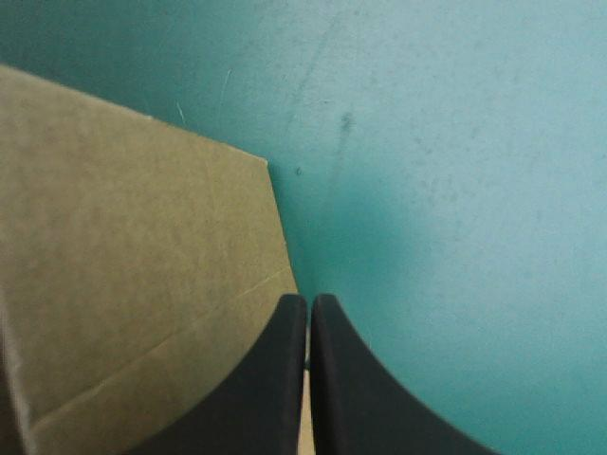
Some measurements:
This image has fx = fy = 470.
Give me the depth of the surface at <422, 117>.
around 10.0 inches
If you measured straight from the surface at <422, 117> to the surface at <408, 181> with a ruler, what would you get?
around 1.4 inches
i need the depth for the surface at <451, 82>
around 9.9 inches
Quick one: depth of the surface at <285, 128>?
around 10.4 inches
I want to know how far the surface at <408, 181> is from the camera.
around 10.1 inches
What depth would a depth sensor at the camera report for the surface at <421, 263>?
around 10.2 inches
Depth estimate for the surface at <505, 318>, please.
around 10.0 inches
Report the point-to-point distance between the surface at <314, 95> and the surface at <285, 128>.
around 1.0 inches
